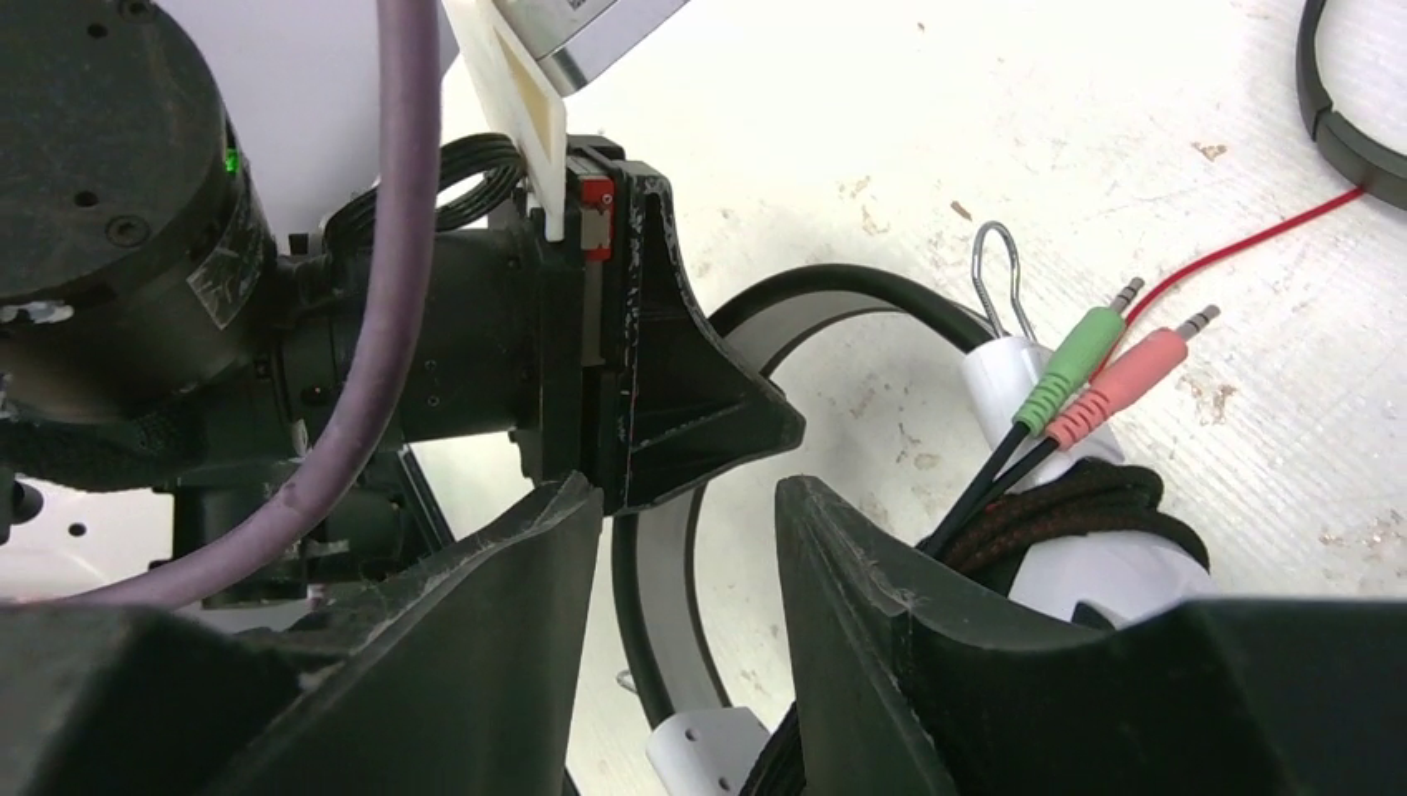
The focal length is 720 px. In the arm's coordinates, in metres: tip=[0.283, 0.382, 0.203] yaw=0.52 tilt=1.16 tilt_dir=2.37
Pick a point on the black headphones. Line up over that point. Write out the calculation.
Black headphones: at (1364, 161)
Where the gripper would land: (934, 515)
Offset right in the picture ≈ 0.153 m
Offset up in the picture ≈ 0.111 m
Picture right, in the arm's axes = (cos(yaw), sin(yaw)) = (cos(0.52), sin(0.52)) = (0.868, 0.497)
Picture up, in the arm's axes = (-sin(yaw), cos(yaw)) = (-0.497, 0.868)
Move = offset right × picture right + offset up × picture up = 0.153 × (0.868, 0.497) + 0.111 × (-0.497, 0.868) = (0.078, 0.172) m
Goal = tip + move = (0.283, 0.382) + (0.078, 0.172) = (0.361, 0.554) m
Length of the move = √(0.078² + 0.172²) = 0.189 m
Lined up already (within 0.02 m)? 0.189 ≥ 0.02, so no
